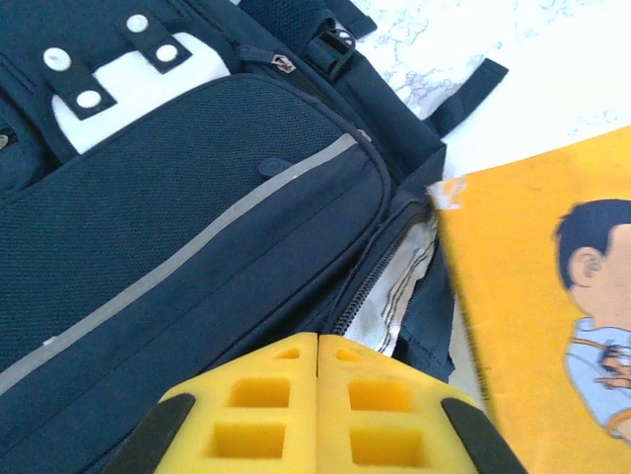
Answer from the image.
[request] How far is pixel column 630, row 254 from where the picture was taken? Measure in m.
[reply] roughly 0.150 metres
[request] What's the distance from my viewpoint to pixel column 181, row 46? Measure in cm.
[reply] roughly 25.2 centimetres
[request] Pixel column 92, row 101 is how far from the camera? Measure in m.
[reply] roughly 0.234 metres
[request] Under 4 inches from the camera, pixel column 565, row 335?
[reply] no
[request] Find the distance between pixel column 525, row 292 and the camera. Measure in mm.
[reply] roughly 159 millimetres
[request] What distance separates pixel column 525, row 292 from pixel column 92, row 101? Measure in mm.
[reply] roughly 259 millimetres
